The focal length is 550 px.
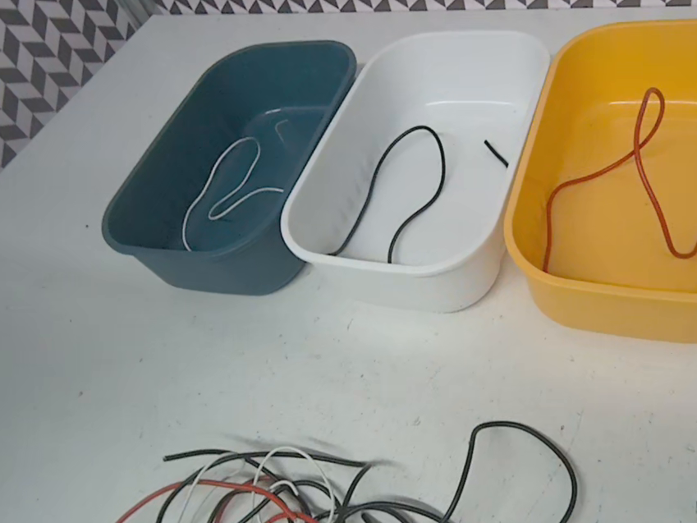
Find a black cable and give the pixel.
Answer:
[442, 157]

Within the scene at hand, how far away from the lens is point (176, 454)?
41.9 centimetres

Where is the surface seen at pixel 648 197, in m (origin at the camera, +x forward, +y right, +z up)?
(0.389, 0.231, 0.046)

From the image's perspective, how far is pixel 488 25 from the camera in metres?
0.614

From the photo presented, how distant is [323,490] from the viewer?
36.0 cm

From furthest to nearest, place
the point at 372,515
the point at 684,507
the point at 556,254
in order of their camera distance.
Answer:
the point at 556,254 > the point at 372,515 > the point at 684,507

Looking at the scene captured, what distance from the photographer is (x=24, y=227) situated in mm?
733

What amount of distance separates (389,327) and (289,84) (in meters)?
0.313

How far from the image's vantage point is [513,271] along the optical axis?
0.406 metres

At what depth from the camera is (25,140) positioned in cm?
81.8

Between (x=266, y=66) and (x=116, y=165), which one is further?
(x=116, y=165)

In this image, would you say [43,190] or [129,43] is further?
[129,43]

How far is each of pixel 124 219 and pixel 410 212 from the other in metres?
0.248

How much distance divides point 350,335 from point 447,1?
1.338ft

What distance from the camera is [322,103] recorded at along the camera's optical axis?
0.622m

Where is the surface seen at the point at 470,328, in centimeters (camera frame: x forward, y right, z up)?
(39.5, 9.4, -4.8)

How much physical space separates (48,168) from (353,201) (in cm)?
48.1

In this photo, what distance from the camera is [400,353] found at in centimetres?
41.1
